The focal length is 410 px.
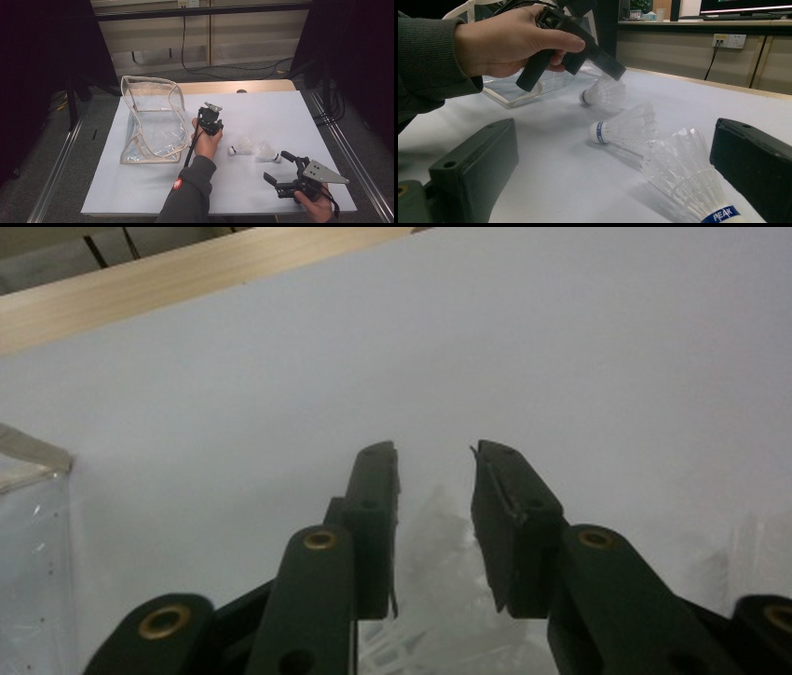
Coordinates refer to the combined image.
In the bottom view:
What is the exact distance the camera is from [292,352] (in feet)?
0.71

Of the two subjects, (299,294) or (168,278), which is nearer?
(299,294)

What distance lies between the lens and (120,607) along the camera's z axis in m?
0.15

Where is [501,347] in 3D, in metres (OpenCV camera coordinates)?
(0.056, -0.056, 0.216)

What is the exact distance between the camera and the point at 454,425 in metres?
0.19

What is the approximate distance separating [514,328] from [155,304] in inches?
9.43

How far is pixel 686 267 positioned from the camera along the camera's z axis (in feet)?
0.81

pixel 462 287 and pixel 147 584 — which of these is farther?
pixel 462 287

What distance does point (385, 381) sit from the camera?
0.674ft

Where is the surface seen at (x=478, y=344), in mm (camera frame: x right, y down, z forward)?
(44, -58, 218)

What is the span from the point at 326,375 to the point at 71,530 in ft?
0.42

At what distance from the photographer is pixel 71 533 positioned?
16.6cm

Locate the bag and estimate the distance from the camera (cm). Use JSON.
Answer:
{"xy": [29, 507], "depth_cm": 17.2}

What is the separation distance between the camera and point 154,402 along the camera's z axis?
0.20 metres

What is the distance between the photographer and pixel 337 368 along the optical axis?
8.30 inches

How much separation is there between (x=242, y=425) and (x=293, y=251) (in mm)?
179

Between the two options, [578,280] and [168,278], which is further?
[168,278]
